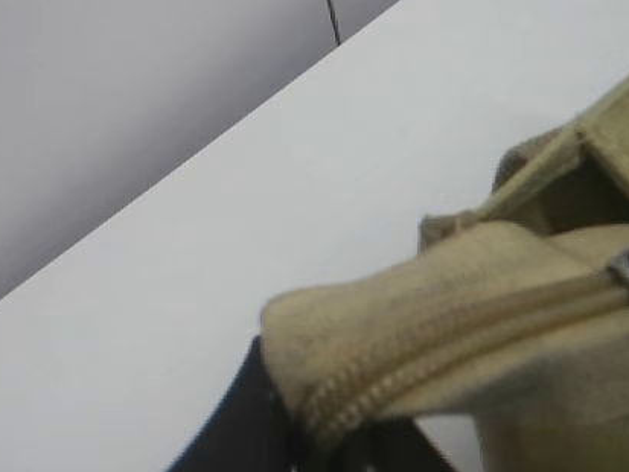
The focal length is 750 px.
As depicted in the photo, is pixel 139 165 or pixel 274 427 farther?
pixel 139 165

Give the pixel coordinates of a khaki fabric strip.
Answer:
(477,332)

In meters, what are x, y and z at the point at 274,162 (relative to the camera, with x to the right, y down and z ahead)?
(-0.025, -0.046, 0.467)

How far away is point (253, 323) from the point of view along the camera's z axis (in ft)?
1.260

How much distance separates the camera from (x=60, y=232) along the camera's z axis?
0.481m

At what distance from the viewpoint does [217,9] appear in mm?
499

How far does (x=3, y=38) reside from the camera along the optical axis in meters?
0.402

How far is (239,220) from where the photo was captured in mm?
438

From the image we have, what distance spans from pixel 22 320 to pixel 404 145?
0.243 metres

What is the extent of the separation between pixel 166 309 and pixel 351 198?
0.121 metres

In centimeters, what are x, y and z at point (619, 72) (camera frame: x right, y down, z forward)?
(18.3, -9.9, 45.3)

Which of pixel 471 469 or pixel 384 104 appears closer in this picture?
pixel 471 469

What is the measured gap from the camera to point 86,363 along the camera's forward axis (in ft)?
1.281

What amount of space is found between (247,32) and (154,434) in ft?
0.970

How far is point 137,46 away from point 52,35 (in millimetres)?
59

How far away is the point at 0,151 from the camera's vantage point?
428 millimetres

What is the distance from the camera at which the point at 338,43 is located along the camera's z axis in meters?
0.603

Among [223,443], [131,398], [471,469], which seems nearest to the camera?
[223,443]
